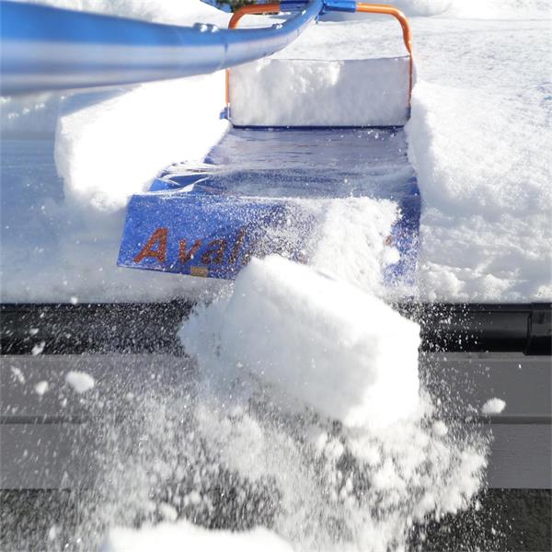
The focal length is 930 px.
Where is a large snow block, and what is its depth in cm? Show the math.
Position in the image: (316, 342)
Edge pixels: (217, 305), (418, 386)
Apparent size = sqrt((418 - 217)^2 + (386 - 305)^2) = 217 px
Actual size: about 33.0 cm
Distance = focal length * actual size / apparent size = 930 * 33.0 / 217 = 141.4 cm
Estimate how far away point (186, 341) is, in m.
1.572
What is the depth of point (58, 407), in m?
1.578
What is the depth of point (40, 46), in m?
1.032
